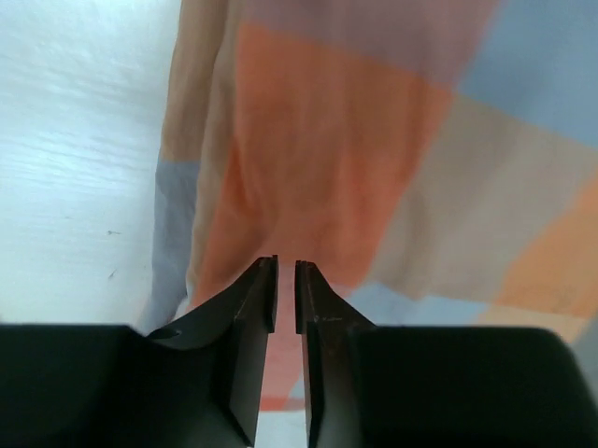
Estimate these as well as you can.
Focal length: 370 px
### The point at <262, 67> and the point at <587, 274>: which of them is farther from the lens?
the point at <587, 274>

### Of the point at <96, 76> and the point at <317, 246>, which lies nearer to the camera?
the point at <96, 76>

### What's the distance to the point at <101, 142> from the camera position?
about 13.2 cm

